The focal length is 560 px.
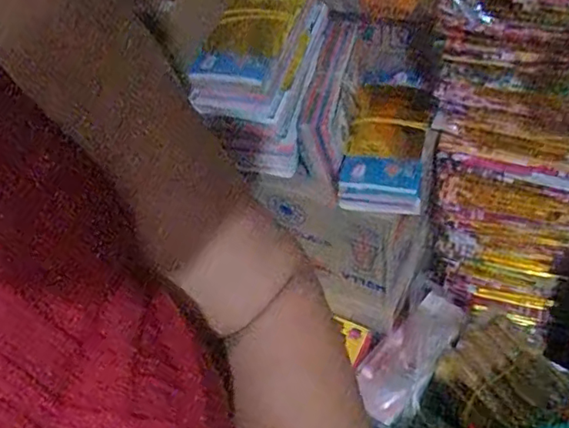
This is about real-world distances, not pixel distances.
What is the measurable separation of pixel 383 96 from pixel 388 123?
5.5 centimetres

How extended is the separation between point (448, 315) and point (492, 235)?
96 millimetres

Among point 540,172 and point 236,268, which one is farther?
point 540,172

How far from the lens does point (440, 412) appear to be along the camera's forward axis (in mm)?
539

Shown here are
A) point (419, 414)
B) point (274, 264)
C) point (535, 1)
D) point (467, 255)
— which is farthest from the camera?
point (467, 255)

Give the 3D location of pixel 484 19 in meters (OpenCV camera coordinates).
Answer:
(0.152, -0.147, 0.428)

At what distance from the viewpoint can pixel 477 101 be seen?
1.588ft

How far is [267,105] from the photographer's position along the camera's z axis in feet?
1.394

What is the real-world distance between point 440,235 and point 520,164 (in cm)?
15.9

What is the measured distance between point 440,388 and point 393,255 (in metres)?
0.141

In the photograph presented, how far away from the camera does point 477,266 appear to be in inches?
25.16

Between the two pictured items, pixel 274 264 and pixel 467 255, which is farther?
pixel 467 255

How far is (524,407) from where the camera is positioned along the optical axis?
0.511 metres

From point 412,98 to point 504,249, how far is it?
198mm

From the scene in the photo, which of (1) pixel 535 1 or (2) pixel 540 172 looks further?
(2) pixel 540 172

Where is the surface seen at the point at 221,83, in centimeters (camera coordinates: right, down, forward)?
(-4.8, -9.8, 42.5)

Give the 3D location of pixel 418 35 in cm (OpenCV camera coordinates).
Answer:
(11.8, -15.7, 49.4)

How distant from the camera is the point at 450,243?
63.6 cm

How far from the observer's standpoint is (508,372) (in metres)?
0.522

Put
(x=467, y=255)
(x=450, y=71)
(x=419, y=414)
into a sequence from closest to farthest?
(x=450, y=71)
(x=419, y=414)
(x=467, y=255)

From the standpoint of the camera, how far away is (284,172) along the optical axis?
1.559 feet

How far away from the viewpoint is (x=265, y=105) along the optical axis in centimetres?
42.5

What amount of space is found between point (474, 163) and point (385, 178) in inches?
4.10
